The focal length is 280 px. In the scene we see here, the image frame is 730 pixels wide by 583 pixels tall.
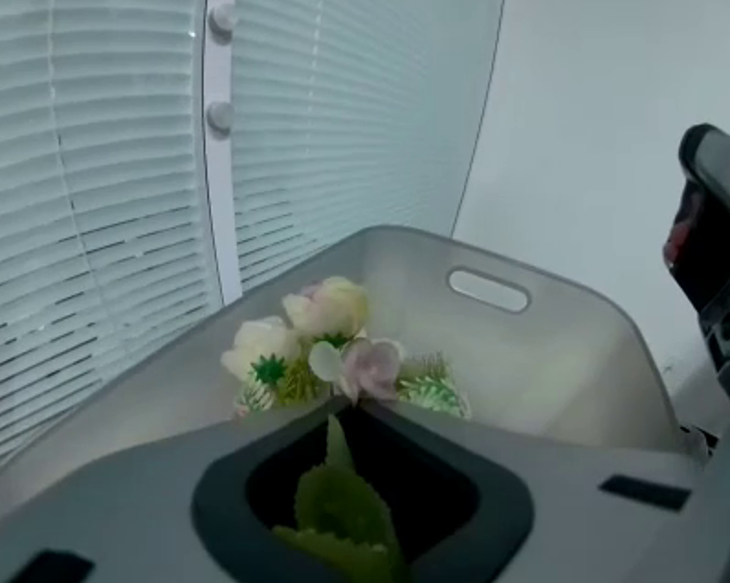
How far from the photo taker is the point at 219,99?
0.801 ft

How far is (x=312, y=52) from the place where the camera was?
305 millimetres

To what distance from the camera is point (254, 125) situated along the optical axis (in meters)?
0.299

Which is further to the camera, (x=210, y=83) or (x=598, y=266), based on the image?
(x=598, y=266)

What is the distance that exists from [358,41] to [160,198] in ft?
1.299

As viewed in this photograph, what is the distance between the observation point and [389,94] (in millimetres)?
481

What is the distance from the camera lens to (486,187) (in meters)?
1.159

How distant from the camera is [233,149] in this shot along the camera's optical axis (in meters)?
0.293

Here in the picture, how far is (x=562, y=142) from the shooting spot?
3.131 ft

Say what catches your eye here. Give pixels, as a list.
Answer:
- leafy green stem (356, 536)
- blooms (321, 351)

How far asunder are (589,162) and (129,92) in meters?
1.475

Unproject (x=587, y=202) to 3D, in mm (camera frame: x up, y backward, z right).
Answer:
(379, -1019, 1007)

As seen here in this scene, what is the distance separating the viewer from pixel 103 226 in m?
0.213

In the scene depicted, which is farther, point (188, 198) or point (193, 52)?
point (188, 198)

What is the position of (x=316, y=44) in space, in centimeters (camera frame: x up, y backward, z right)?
(35.0, -30.2, -6.6)

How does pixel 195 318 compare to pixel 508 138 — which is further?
pixel 508 138

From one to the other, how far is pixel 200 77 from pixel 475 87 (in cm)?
98.7

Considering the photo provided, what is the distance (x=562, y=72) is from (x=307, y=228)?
4.235 feet
